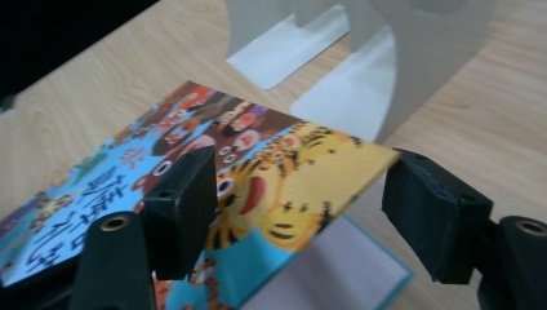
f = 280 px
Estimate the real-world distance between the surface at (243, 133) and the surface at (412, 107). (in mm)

~118 mm

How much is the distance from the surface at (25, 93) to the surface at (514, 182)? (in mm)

~616 mm

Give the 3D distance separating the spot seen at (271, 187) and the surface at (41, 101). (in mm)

~459 mm

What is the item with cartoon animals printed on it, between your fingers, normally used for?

reading

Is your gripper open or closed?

Your gripper is open, with its fingers spread apart.

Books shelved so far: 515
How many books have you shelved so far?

515 books

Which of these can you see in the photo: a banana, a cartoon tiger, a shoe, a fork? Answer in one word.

tiger

